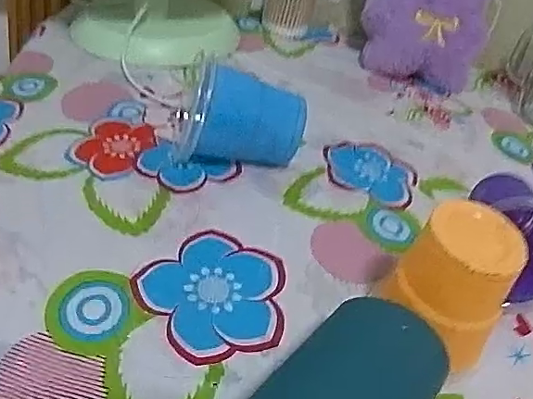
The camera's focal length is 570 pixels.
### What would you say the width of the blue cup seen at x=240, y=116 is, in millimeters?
80 millimeters

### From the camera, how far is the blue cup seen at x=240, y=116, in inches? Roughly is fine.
14 inches

